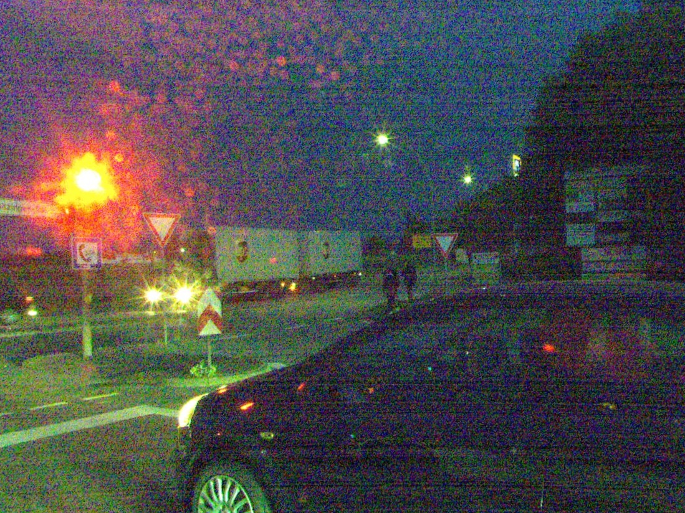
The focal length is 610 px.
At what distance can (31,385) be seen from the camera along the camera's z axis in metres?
9.43

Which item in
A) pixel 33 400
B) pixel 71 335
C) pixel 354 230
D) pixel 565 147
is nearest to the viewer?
pixel 33 400

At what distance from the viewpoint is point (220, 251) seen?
105ft

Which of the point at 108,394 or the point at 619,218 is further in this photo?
the point at 619,218

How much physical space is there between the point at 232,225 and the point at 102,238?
20433 mm

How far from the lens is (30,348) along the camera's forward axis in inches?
589

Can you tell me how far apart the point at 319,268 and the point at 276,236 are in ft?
16.7

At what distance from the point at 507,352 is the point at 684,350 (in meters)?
0.77

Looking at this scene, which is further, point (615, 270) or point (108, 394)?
point (615, 270)

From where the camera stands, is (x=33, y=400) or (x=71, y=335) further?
(x=71, y=335)

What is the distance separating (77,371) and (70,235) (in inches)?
110

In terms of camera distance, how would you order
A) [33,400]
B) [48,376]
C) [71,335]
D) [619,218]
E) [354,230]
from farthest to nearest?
[354,230] → [619,218] → [71,335] → [48,376] → [33,400]

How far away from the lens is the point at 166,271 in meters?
30.5

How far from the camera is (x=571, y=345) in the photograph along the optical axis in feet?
7.57

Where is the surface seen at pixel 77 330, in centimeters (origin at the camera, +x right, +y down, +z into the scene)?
(-782, 215, 1887)

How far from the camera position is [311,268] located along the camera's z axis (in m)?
39.8

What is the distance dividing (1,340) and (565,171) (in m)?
20.3

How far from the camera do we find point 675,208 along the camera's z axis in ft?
65.2

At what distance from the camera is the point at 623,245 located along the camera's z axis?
931 inches

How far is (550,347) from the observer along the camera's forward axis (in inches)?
91.1

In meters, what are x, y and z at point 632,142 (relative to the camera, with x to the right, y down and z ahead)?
(11.48, -4.33, 23.47)

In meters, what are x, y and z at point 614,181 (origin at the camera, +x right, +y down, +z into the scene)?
(10.99, -2.92, 23.88)

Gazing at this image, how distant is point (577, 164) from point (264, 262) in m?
18.2
